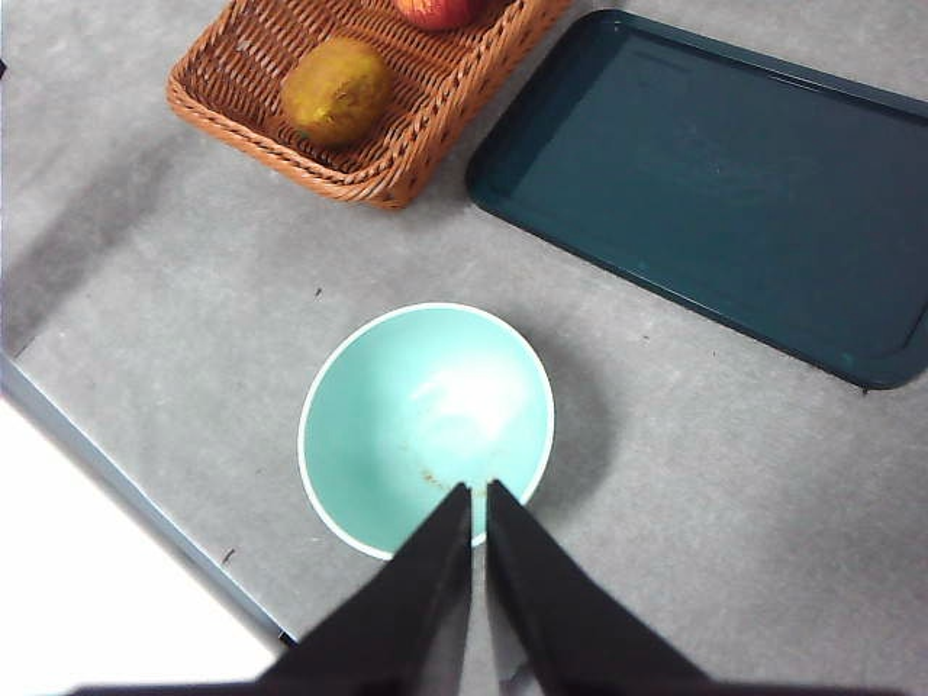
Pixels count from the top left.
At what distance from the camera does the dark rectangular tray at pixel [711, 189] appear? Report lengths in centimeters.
36.4 centimeters
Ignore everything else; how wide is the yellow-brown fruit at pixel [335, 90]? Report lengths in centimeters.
6.9 centimeters
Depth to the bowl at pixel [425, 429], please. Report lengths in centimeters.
35.2 centimeters
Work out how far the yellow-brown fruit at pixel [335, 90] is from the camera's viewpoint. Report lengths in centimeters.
39.2 centimeters
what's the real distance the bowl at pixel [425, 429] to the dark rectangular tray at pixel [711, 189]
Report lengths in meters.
0.206 meters
